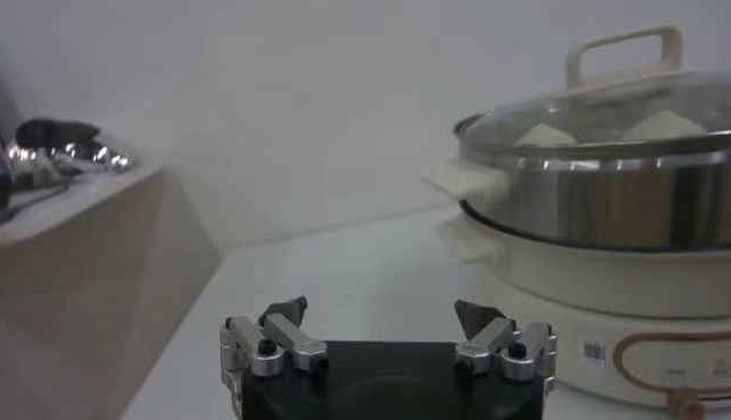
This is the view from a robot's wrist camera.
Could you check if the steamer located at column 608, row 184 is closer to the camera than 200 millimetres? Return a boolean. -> False
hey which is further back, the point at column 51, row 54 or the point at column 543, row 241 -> The point at column 51, row 54
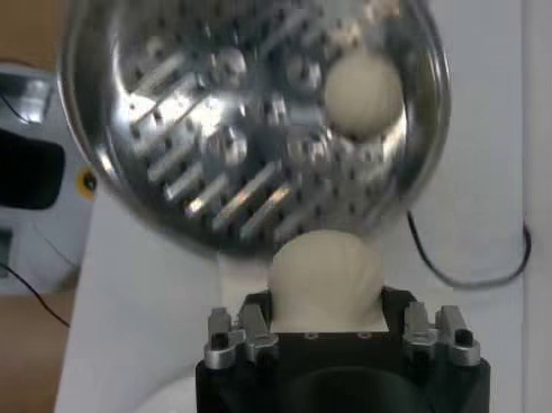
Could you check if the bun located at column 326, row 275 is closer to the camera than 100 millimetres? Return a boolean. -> False
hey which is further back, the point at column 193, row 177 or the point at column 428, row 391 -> The point at column 193, row 177
